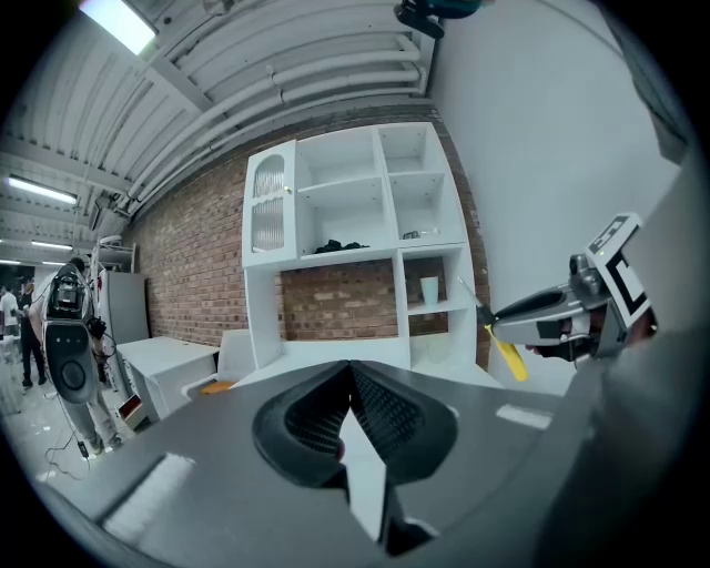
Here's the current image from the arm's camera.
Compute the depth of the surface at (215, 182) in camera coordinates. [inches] 45 in
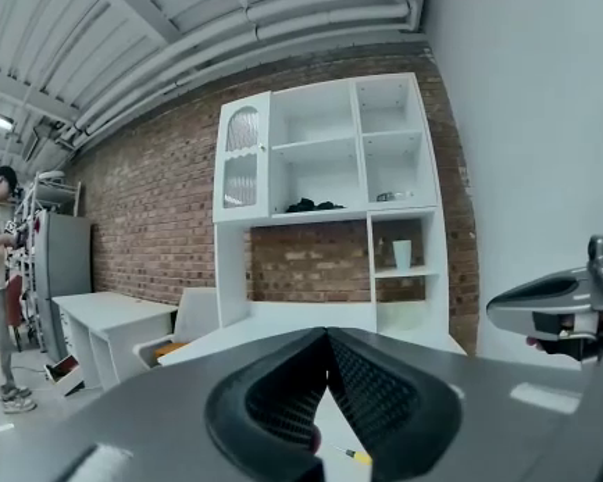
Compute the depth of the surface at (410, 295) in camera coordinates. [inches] 40 in
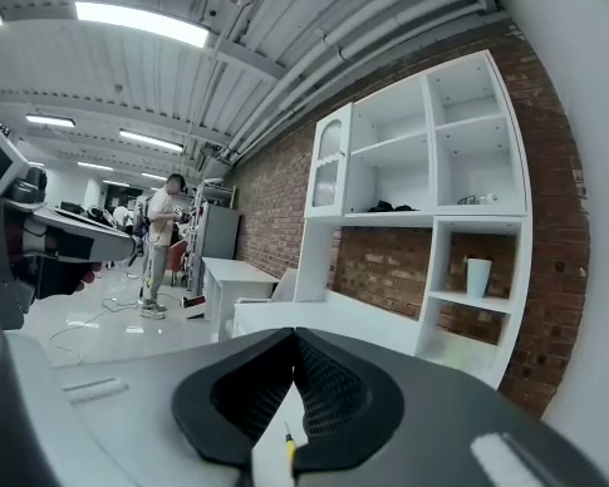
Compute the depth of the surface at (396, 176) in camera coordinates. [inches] 36 in
